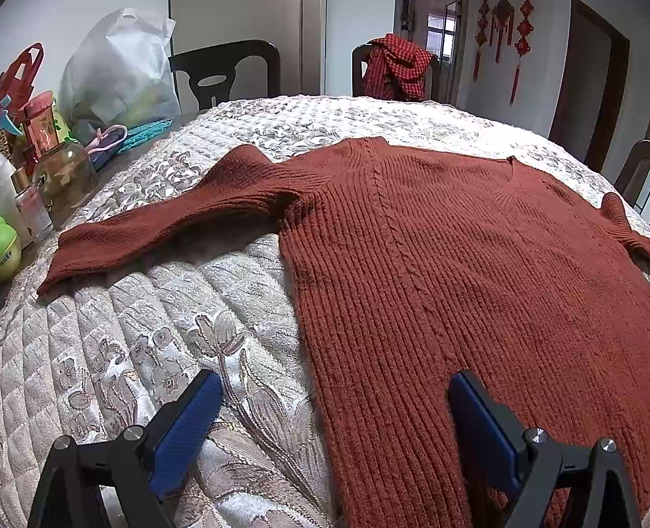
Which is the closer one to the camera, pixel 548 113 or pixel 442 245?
pixel 442 245

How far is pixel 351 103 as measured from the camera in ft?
1.801

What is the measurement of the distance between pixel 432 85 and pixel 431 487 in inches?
56.22

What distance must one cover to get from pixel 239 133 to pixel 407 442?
42.9cm

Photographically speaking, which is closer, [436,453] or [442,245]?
[436,453]

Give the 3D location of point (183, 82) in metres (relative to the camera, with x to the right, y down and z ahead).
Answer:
(-0.430, -0.563, 0.686)

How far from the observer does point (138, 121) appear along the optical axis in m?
0.558

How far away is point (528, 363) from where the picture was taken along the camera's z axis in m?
0.110

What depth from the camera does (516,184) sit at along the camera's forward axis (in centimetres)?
26.8

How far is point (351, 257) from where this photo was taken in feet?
0.536

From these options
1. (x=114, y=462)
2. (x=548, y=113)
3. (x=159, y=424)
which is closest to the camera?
(x=114, y=462)

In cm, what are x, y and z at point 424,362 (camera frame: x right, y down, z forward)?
(4.3, 4.2, 11.5)

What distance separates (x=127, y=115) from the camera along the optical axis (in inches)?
20.74

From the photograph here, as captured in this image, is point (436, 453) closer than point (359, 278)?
Yes

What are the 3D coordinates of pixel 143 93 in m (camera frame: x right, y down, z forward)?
(-0.447, -0.431, 0.526)

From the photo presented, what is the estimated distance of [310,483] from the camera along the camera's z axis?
83mm

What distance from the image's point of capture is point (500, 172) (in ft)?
0.943

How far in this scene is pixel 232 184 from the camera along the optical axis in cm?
20.6

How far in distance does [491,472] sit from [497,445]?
0.010 m

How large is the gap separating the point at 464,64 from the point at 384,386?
3872 millimetres

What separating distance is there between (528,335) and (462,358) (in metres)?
0.046

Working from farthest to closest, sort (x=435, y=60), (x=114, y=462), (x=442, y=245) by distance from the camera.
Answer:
(x=435, y=60) > (x=442, y=245) > (x=114, y=462)

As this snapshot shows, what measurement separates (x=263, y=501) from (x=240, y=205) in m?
0.159
